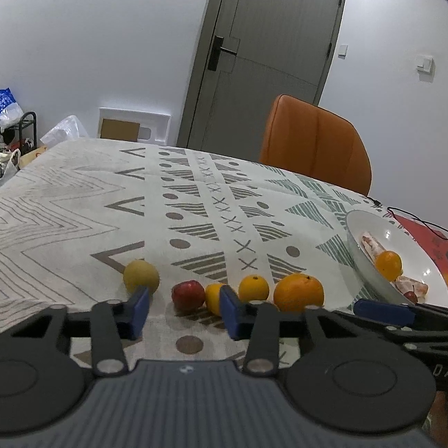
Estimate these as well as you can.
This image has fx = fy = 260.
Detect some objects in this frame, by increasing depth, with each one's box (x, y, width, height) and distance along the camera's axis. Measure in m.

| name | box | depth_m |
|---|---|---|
| red fruit | [172, 280, 33, 32] | 0.171 |
| yellow fruit | [123, 260, 37, 34] | 0.174 |
| orange fruit | [273, 273, 51, 39] | 0.177 |
| yellow fruit | [205, 283, 18, 33] | 0.180 |
| yellow fruit | [238, 275, 31, 27] | 0.188 |
| orange fruit | [375, 251, 28, 31] | 0.231 |
| brown leather chair | [259, 95, 112, 100] | 0.676 |
| gray door | [187, 0, 155, 161] | 1.245 |
| brown cardboard box | [19, 146, 28, 23] | 1.294 |
| white plastic bag | [40, 115, 49, 34] | 1.298 |

